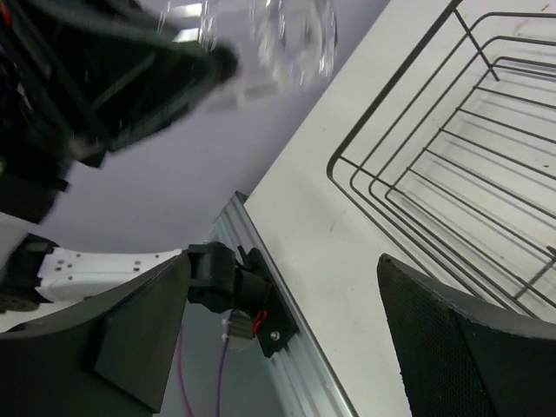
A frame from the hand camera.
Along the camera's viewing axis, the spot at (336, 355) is 42.4 cm out.
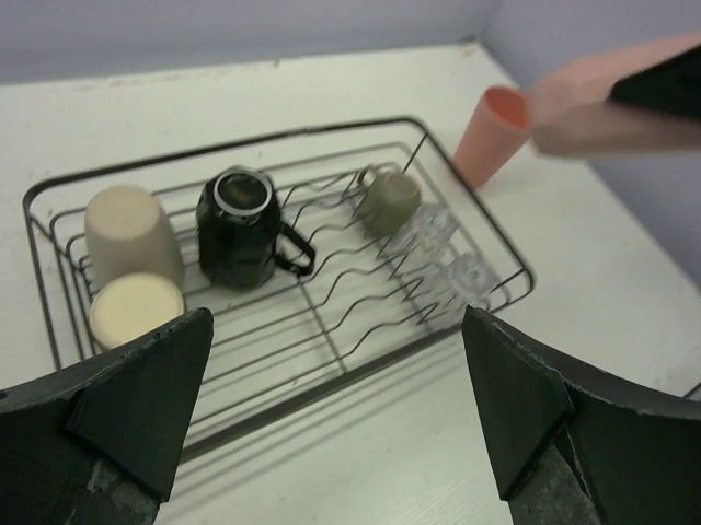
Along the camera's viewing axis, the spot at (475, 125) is 55.5 cm out.
